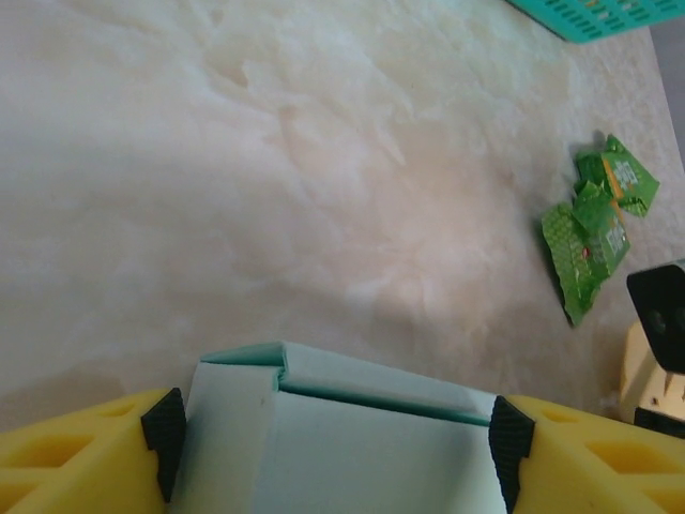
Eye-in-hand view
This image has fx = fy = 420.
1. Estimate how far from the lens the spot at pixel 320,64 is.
The spot at pixel 320,64 sits about 15.2 centimeters away.
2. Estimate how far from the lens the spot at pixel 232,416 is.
The spot at pixel 232,416 sits about 7.8 centimeters away.
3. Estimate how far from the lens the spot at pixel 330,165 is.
The spot at pixel 330,165 sits about 14.5 centimeters away.
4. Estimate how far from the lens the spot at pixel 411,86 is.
The spot at pixel 411,86 sits about 18.2 centimeters away.
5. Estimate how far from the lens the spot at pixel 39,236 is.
The spot at pixel 39,236 sits about 9.1 centimeters away.
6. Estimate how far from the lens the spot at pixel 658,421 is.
The spot at pixel 658,421 sits about 17.2 centimeters away.
